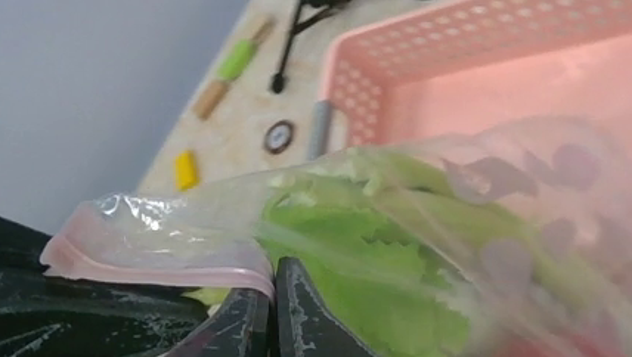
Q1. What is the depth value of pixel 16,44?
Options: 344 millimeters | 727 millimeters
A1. 727 millimeters

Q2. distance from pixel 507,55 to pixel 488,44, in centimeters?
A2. 1.9 centimeters

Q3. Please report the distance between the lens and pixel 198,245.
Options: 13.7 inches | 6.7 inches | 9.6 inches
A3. 6.7 inches

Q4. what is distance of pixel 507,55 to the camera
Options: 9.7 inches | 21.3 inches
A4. 21.3 inches

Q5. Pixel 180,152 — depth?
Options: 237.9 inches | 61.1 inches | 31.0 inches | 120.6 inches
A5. 31.0 inches

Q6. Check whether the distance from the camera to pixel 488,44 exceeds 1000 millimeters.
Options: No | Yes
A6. No

